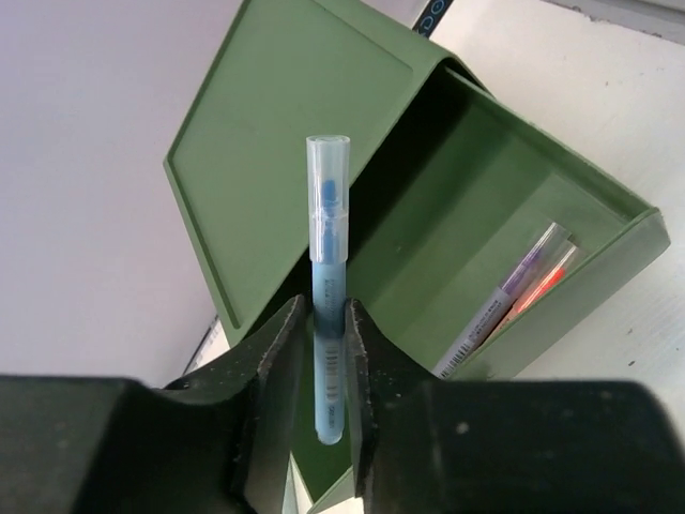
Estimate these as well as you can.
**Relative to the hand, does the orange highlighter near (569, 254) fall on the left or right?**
right

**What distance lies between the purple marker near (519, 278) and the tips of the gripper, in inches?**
4

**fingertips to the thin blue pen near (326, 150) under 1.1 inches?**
no

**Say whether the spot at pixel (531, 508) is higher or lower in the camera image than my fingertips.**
lower

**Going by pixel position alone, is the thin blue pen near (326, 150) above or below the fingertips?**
above

